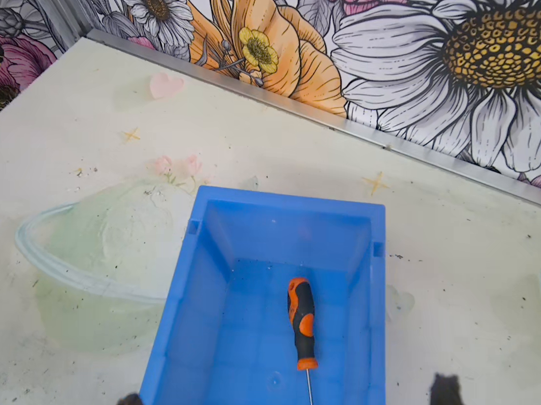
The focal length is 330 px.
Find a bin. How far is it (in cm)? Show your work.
Location: (172, 345)
Edges: (154, 343), (384, 343)
Span in the image = 384 - 154 = 230 px
Real span ≈ 15.0 cm
Distance = focal length * real span / span in the image = 330 * 15.0 / 230 = 21.5 cm
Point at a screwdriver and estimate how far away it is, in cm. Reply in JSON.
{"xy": [301, 320], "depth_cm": 30.9}
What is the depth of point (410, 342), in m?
0.319
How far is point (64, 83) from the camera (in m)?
0.492
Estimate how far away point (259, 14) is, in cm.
40.5
